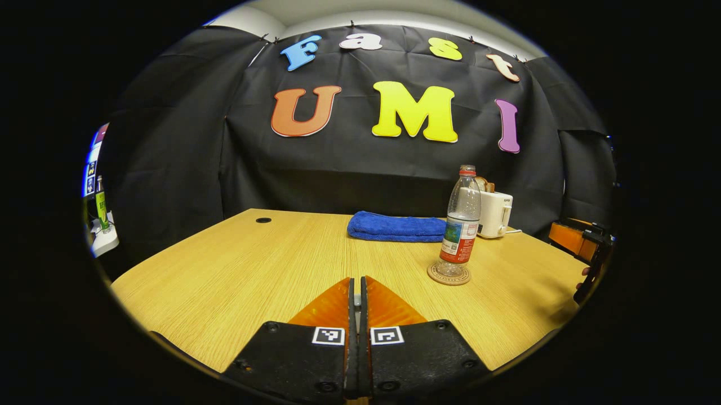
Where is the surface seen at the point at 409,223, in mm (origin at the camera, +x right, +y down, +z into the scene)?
(160, 58, 543)

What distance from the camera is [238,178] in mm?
695

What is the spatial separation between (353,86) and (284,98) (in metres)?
0.314

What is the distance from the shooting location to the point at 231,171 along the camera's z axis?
26.89 inches

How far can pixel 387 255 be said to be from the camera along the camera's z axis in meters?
0.385

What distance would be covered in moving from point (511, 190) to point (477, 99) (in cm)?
50.3

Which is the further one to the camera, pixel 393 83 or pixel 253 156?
pixel 253 156

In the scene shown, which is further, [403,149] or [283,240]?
[403,149]

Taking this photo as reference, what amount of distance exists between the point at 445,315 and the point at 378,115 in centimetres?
71.6

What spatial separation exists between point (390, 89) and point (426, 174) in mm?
430

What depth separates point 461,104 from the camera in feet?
1.818

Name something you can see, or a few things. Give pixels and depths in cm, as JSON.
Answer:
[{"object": "wooden table", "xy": [236, 281], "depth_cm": 22.4}]

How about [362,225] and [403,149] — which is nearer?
[362,225]

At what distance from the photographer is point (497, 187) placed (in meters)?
0.616

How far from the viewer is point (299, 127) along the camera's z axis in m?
0.639

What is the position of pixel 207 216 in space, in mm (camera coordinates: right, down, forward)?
(-698, 53, 612)

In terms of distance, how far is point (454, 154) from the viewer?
60.7cm

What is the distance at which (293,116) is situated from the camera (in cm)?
63.4
